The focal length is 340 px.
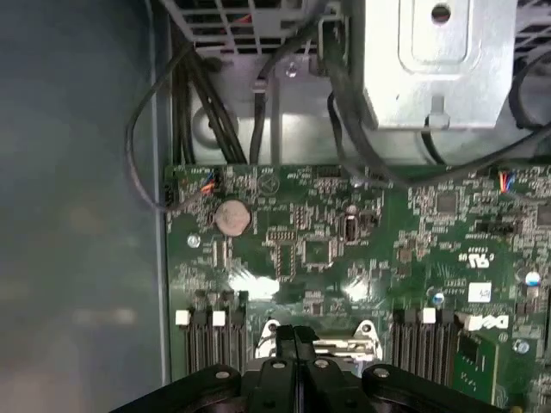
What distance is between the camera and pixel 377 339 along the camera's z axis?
0.663ft

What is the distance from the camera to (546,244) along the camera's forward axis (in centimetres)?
19.6

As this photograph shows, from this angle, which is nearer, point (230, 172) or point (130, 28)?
point (130, 28)

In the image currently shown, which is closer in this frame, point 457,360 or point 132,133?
point 132,133

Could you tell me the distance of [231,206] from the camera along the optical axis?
0.192m

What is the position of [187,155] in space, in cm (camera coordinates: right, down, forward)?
(-5.2, -3.4, 20.8)

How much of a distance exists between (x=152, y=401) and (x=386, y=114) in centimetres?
10.9

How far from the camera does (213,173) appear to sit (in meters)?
0.181

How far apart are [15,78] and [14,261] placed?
0.049 meters

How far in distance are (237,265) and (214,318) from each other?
0.033 m

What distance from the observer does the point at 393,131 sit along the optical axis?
116 millimetres

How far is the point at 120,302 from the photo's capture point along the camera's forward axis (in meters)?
0.150

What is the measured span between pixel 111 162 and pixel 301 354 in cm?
10.9

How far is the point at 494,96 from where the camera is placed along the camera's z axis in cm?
11.0

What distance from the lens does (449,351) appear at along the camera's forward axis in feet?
0.649

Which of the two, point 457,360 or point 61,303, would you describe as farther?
point 457,360

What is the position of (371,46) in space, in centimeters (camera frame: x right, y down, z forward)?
(3.2, -5.3, 10.9)

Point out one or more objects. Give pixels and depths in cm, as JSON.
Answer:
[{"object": "motherboard", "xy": [318, 249], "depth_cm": 19.9}]
